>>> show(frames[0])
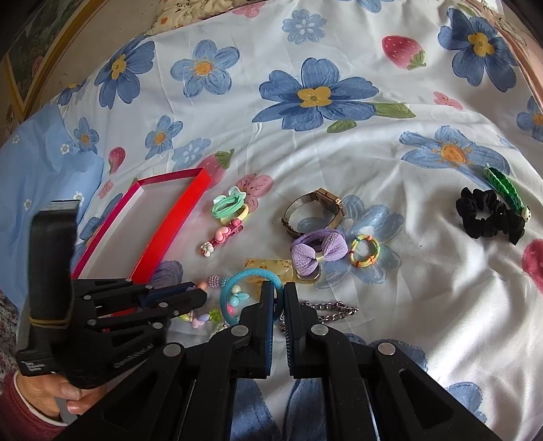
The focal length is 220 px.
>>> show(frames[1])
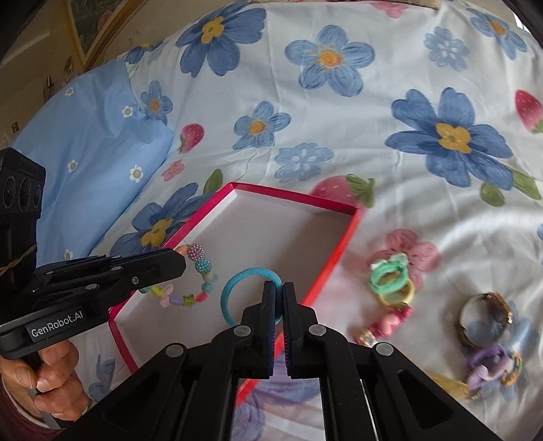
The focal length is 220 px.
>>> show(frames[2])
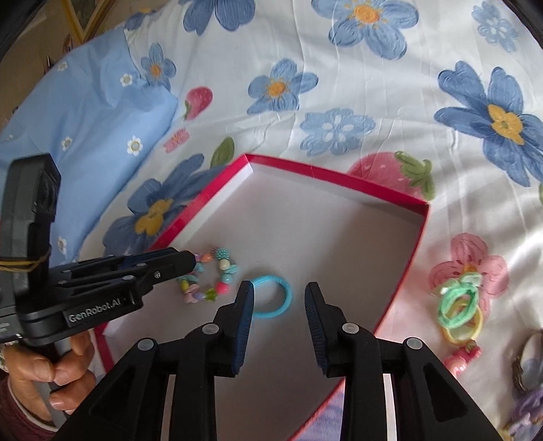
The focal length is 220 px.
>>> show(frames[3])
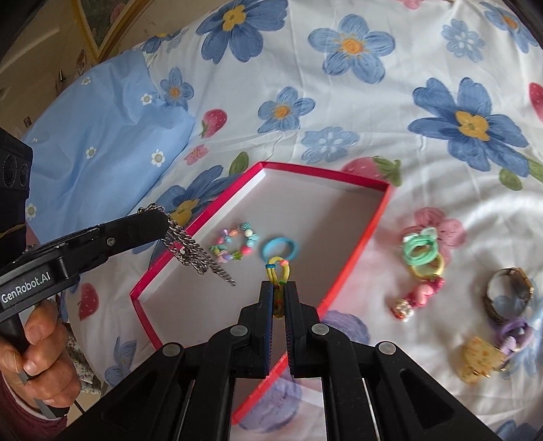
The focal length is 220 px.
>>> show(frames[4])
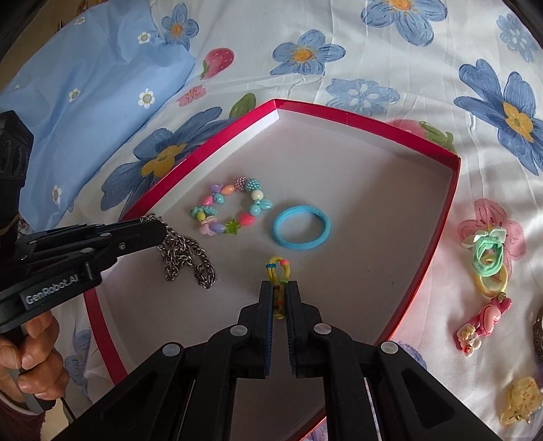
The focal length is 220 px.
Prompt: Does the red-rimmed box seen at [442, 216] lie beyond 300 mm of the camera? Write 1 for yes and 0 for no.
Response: 0

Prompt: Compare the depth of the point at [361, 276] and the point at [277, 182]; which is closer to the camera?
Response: The point at [361, 276].

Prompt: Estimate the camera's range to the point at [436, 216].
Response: 125 mm.

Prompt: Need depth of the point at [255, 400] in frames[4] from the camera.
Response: 92 mm.

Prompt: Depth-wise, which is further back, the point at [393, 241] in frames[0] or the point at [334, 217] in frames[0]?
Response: The point at [334, 217] in frames[0].

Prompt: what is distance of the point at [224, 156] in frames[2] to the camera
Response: 361 mm.

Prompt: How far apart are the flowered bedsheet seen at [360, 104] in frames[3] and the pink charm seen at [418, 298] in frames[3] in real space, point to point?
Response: 402 mm.

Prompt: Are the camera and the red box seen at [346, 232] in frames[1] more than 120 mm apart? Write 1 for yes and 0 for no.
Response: 1

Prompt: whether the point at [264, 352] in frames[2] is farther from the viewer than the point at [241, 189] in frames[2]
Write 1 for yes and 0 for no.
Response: 0

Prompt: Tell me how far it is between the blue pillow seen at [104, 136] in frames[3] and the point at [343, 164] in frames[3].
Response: 775 mm.

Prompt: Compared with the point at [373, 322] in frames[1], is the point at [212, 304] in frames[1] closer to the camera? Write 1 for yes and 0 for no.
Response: 0

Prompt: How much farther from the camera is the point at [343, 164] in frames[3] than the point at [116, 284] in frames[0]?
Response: 182 mm.

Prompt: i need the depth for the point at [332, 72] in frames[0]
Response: 428 mm.

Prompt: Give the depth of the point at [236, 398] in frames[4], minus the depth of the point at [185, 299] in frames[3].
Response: -144 mm.

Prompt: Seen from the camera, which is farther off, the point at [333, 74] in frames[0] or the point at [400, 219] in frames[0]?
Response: The point at [333, 74] in frames[0].

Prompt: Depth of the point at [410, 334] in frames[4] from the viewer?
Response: 95 mm.

